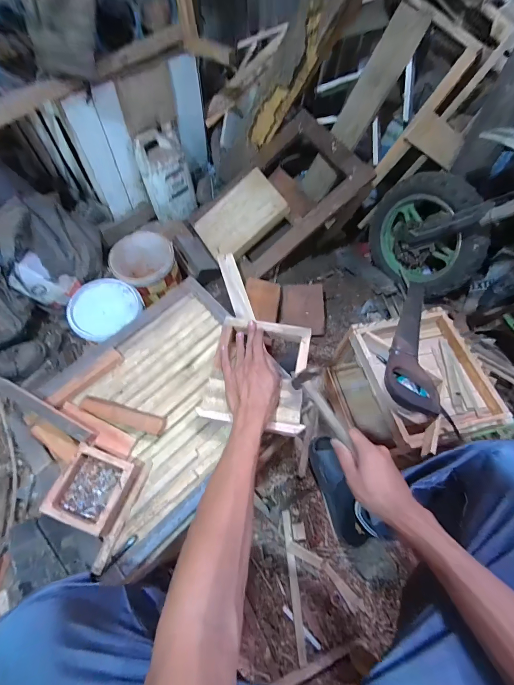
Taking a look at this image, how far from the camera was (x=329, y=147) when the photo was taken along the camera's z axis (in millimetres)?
992

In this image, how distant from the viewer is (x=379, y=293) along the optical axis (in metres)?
1.06

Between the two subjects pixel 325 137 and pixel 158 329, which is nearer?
pixel 158 329

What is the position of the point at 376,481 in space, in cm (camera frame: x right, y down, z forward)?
(14.6, 17.0, 38.1)

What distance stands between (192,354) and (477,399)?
1.958 feet

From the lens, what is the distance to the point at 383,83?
0.90m

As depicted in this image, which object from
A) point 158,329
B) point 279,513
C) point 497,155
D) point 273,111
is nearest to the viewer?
point 158,329

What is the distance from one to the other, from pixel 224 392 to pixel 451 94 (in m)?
1.07

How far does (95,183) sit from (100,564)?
1.11 m

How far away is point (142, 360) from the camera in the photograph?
572 millimetres

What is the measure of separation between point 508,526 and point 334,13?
125.8 centimetres

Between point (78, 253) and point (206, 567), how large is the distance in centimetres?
102.0

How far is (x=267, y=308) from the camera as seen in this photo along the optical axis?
3.175 ft

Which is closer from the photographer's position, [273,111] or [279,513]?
[279,513]

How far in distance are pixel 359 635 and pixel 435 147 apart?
1278mm

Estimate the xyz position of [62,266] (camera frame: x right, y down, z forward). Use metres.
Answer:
(-0.596, -0.233, 0.954)

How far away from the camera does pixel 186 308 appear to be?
0.61m

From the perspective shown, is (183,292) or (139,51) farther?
(139,51)

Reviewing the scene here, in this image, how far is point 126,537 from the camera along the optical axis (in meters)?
0.44

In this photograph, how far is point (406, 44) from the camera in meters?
0.87

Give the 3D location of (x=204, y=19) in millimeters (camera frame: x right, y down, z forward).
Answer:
(-253, -1551, 1496)

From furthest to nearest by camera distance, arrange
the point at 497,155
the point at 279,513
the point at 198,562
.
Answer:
1. the point at 497,155
2. the point at 279,513
3. the point at 198,562

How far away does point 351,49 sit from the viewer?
1195mm
